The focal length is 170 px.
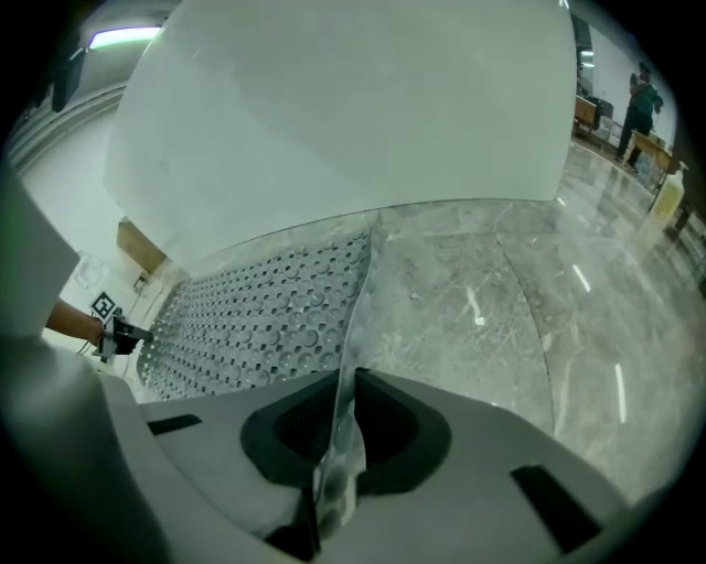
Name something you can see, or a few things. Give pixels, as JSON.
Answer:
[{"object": "mat", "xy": [265, 321]}]

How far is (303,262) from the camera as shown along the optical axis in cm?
22.9

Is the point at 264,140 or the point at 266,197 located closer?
the point at 264,140

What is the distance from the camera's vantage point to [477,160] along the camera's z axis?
215mm

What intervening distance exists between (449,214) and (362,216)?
0.163 m

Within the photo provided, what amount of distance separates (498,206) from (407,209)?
6.74 inches

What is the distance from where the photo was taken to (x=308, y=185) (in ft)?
0.990

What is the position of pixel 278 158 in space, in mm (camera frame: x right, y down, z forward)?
(-141, -242, 259)

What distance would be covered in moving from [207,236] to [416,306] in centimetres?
62.1

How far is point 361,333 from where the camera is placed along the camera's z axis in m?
0.157

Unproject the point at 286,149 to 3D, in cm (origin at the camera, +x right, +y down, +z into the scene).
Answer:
(-12.2, -25.0, 24.7)

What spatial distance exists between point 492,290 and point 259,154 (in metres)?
0.441

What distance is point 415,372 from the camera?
0.486 feet

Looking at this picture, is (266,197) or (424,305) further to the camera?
(266,197)

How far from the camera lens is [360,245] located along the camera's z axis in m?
0.214

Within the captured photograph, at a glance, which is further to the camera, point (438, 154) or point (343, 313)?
point (438, 154)

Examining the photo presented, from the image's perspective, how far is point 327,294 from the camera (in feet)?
0.593

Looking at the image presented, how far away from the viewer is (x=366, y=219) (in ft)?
1.015
